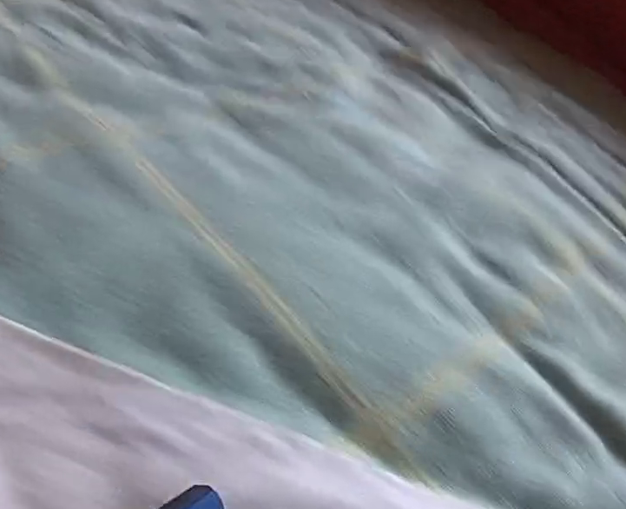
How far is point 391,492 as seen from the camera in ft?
0.564

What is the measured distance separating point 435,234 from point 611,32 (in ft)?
1.155

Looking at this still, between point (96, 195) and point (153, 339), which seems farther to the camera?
point (96, 195)

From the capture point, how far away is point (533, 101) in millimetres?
418

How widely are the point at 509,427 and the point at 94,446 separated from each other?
133 mm

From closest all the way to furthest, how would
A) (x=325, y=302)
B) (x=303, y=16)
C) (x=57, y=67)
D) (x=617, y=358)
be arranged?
(x=325, y=302)
(x=617, y=358)
(x=57, y=67)
(x=303, y=16)

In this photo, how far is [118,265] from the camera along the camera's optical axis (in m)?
0.207

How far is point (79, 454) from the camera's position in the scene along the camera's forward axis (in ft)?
0.505

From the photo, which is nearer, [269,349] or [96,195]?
[269,349]

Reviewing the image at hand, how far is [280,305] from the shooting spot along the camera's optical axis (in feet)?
0.706

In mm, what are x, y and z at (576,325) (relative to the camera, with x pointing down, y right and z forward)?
(29, 112, 259)

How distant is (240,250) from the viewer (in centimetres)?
22.9

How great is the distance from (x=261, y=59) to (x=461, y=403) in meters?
0.223

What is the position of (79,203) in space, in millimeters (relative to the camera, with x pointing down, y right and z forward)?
(-20, -84, 223)

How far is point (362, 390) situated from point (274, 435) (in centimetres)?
3.6

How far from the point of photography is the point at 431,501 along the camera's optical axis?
0.572ft

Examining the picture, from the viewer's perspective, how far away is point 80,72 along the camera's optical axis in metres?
0.288

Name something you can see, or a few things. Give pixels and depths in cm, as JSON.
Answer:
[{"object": "sleeve", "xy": [34, 442], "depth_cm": 15.2}]
